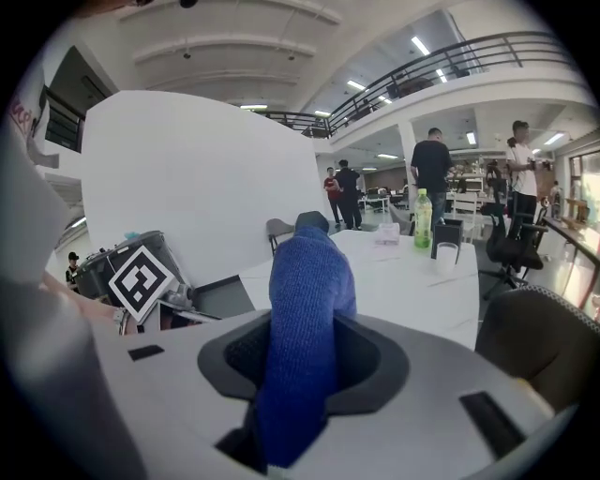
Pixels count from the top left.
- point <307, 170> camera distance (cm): 227.4
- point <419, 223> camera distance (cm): 42.9
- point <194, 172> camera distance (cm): 146.7
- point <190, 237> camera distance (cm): 158.7
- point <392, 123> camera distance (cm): 219.6
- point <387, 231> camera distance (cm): 54.7
